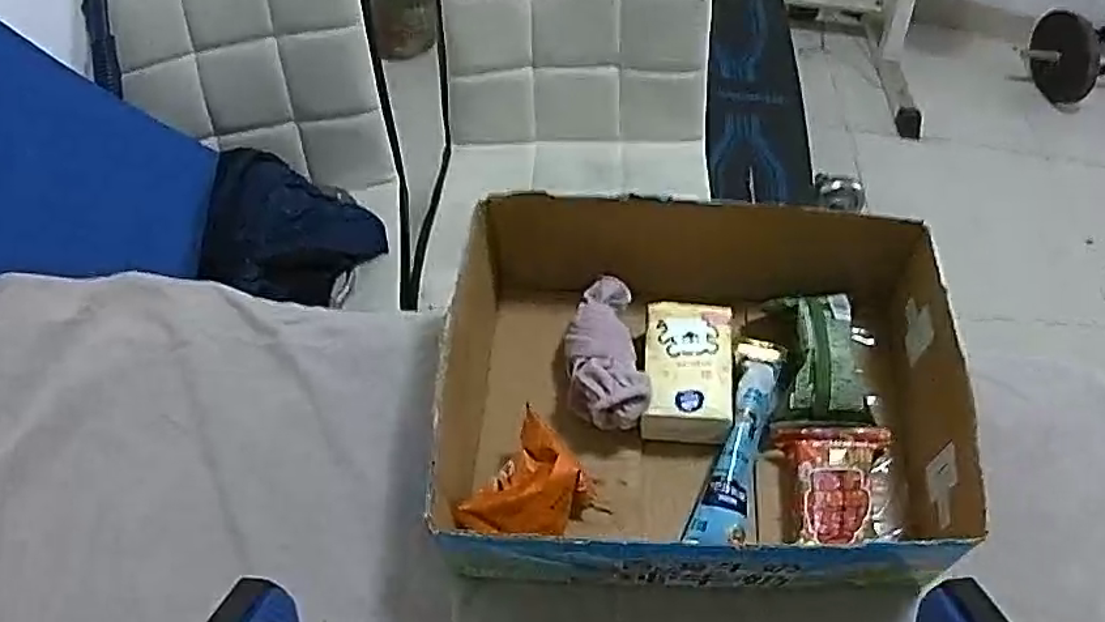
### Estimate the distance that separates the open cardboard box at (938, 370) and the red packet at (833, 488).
11.1 centimetres.

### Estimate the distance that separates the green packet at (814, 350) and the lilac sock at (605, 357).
15.1 centimetres.

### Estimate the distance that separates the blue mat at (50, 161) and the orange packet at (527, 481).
69.2 centimetres.

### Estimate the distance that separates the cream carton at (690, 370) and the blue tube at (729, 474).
7.9 centimetres.

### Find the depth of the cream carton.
56.2 centimetres.

